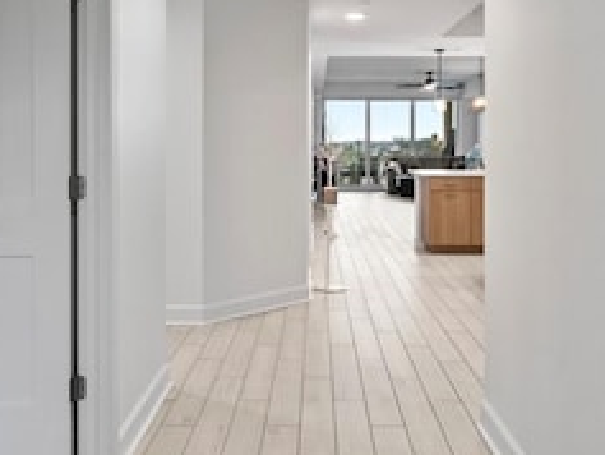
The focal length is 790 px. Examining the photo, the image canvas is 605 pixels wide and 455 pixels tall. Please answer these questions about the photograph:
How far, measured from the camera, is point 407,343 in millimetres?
4904

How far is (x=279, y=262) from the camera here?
5846 millimetres

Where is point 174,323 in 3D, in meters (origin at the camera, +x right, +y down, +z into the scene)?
(-0.84, 0.61, 5.33)

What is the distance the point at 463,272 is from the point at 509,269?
15.5 feet

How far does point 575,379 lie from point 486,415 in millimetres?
1135

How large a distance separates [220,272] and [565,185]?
11.4 feet

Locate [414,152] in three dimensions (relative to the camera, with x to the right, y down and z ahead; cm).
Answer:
(275, -188, 1914)

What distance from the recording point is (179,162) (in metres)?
5.29

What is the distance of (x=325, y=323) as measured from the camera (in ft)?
17.7

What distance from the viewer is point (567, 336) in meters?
2.30

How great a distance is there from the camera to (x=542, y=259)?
252 cm

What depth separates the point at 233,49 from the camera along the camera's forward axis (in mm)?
5428

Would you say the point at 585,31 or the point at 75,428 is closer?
the point at 585,31

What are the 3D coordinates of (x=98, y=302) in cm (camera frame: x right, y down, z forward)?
(-74, 26, 291)

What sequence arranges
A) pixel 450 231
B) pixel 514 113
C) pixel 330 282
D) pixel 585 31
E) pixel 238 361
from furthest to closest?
pixel 450 231 → pixel 330 282 → pixel 238 361 → pixel 514 113 → pixel 585 31

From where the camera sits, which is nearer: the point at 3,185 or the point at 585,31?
the point at 585,31

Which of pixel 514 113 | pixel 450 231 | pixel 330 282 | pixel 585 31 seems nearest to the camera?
pixel 585 31

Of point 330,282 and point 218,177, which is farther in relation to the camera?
point 330,282

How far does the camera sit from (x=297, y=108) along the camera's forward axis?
5.82 m

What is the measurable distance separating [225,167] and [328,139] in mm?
13853

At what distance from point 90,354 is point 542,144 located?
1736 mm

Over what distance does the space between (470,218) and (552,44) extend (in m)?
6.68

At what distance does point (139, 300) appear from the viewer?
337 centimetres
